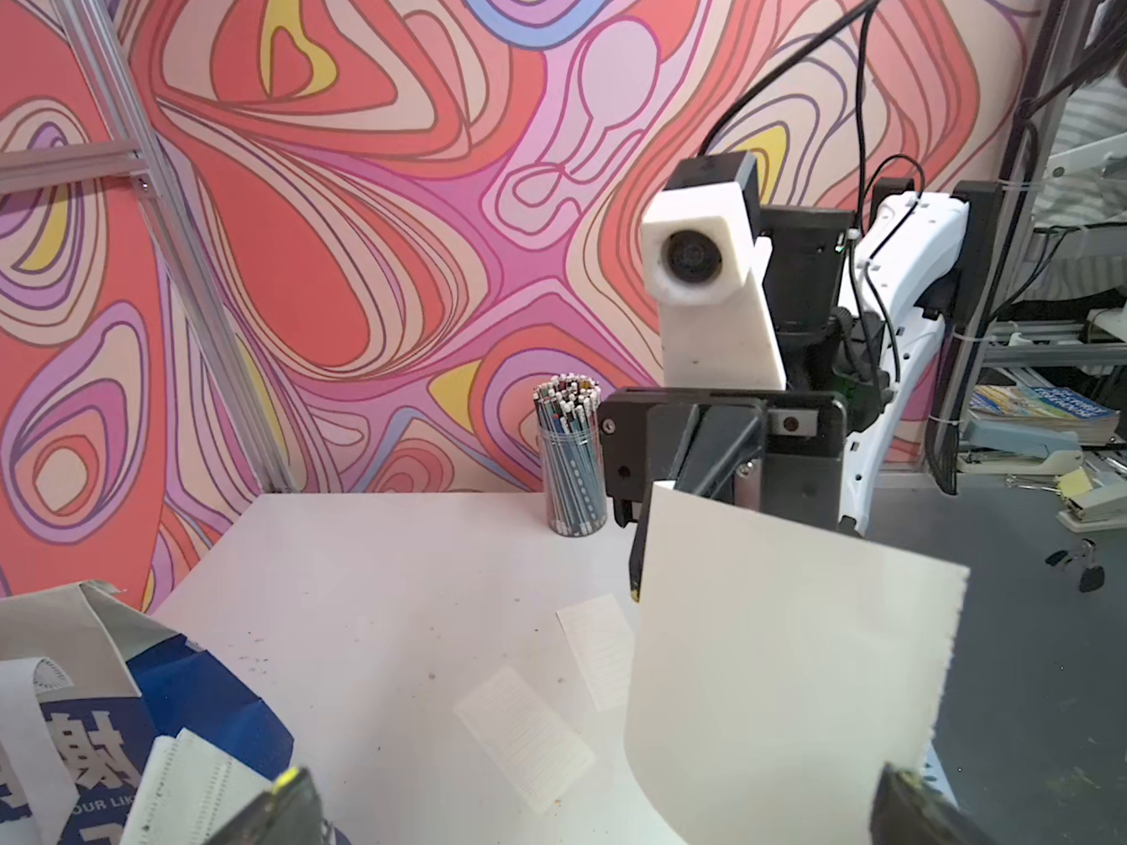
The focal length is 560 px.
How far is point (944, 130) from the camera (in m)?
0.626
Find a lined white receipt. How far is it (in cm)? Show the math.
Location: (522, 733)
Opposite edges: (480, 685), (568, 787)
Apparent span = sqrt((568 - 480)^2 + (787 - 685)^2) = 135 px
Actual span ≈ 13.2 cm
Distance = focal length * actual span / apparent span = 560 * 13.2 / 135 = 54.8 cm
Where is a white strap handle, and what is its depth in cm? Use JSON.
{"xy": [13, 842], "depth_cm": 37.2}
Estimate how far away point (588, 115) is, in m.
0.634
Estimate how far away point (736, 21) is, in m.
0.582
